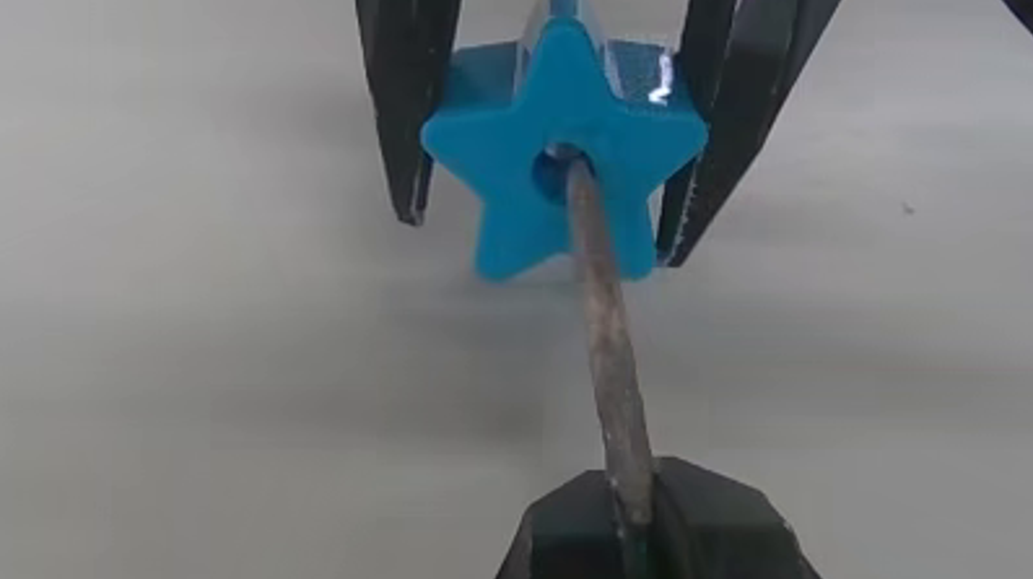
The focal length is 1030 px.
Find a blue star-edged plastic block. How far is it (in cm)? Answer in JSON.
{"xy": [556, 94], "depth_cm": 11.5}
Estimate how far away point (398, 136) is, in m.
0.123
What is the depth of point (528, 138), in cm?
11.8
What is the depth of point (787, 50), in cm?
11.7
